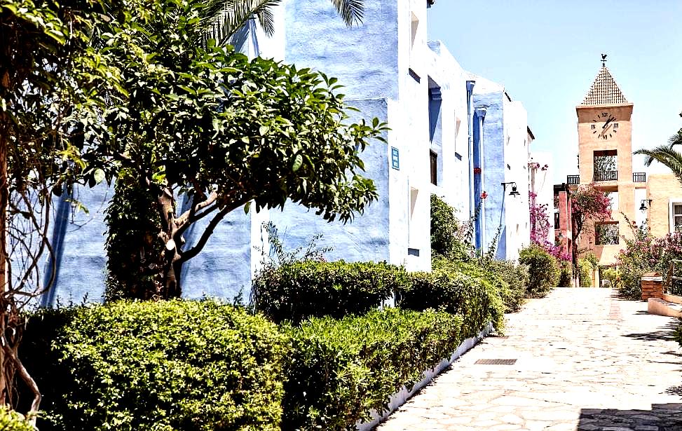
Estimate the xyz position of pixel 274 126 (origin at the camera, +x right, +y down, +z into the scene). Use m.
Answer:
(-0.55, -0.73, 6.00)

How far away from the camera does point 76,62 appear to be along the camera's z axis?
4469mm

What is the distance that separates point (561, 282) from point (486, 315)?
25908 mm

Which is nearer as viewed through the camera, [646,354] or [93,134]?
[93,134]

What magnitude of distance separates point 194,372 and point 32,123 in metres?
2.06

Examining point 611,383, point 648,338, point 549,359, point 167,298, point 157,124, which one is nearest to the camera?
point 157,124

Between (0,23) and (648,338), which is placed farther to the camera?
(648,338)

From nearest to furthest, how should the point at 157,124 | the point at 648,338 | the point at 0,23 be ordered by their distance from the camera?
the point at 0,23 < the point at 157,124 < the point at 648,338

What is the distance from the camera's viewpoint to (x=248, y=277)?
1192cm

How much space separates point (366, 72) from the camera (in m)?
15.3

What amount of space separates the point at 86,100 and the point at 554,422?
6136 mm

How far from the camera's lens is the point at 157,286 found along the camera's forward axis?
403 inches

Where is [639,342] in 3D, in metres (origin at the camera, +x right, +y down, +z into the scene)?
(6.17, 2.62, 15.09)

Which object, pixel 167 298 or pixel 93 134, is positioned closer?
pixel 93 134

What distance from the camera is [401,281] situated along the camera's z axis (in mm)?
12641

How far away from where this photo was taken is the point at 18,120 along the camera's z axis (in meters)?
4.44

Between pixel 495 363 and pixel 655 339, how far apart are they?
5.02 m

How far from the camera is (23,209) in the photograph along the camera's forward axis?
11.9 meters

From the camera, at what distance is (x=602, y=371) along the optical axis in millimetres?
11594

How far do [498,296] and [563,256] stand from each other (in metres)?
23.0

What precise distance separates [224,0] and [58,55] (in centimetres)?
846

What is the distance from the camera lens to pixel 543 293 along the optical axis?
3055 cm

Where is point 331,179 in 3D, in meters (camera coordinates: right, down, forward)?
(-0.09, -0.33, 6.67)
